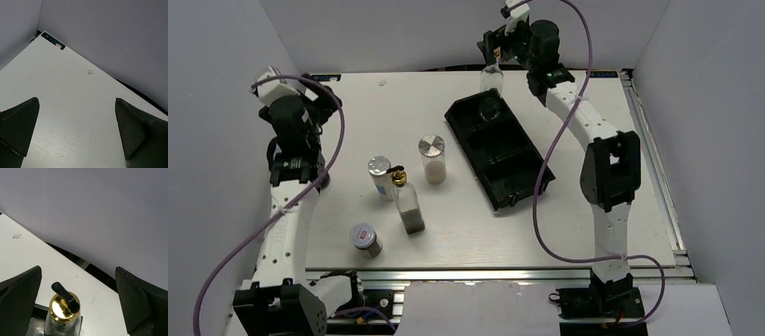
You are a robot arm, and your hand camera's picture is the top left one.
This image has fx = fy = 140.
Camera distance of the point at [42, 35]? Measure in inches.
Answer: Roughly 23.1 in
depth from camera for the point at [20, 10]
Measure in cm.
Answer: Roughly 42.1 cm
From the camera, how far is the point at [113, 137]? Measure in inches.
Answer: Roughly 20.0 in
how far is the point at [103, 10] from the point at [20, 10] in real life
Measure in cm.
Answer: Roughly 27.4 cm
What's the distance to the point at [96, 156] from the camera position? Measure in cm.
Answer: Roughly 44.6 cm
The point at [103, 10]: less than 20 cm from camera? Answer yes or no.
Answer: No
